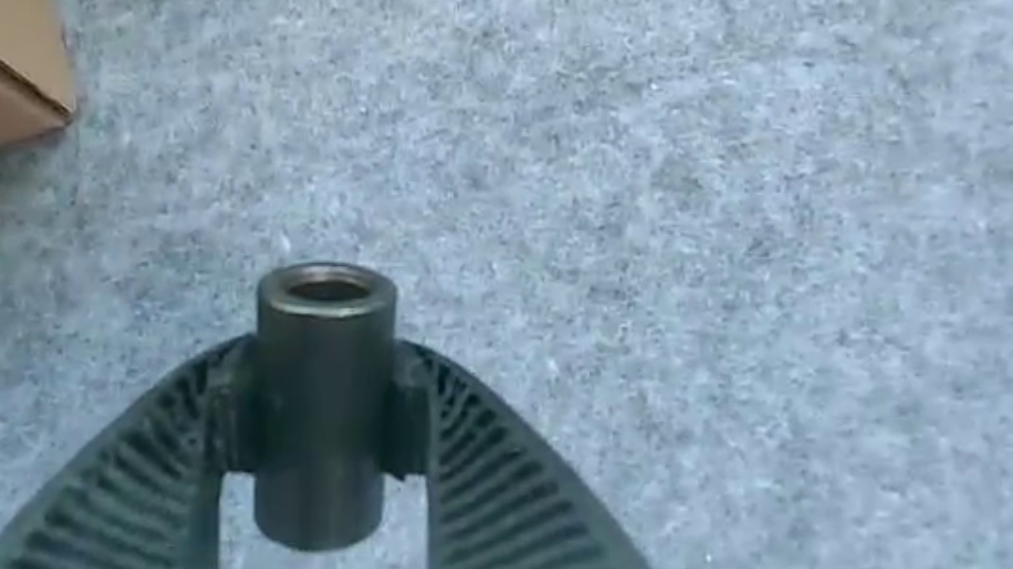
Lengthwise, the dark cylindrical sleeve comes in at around 4.0 centimetres.
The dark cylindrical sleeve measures 1.9 centimetres across.
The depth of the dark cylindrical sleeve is 11.4 centimetres.
